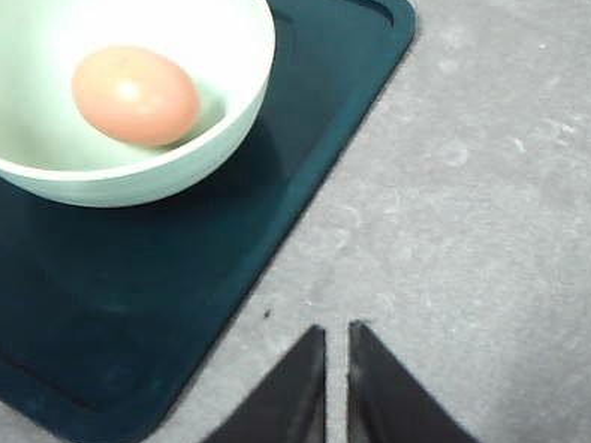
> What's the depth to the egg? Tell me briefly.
Approximately 27 centimetres.
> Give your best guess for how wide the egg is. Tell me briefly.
roughly 5 centimetres
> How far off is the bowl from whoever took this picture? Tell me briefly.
28 centimetres, roughly.
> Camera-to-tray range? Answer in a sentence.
The tray sits about 28 centimetres away.
